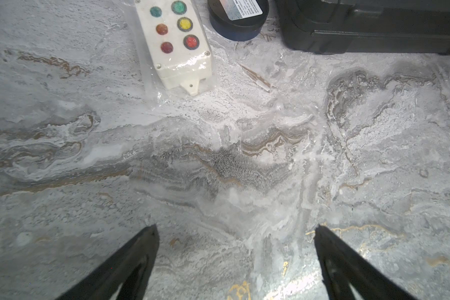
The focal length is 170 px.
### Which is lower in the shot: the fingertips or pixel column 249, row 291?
pixel column 249, row 291

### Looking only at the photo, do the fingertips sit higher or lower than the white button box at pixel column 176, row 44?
lower

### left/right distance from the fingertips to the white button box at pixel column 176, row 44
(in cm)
6.0 centimetres left

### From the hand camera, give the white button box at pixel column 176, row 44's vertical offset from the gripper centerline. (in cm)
9.4 centimetres up

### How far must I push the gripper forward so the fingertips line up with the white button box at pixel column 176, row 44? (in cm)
12.9 centimetres

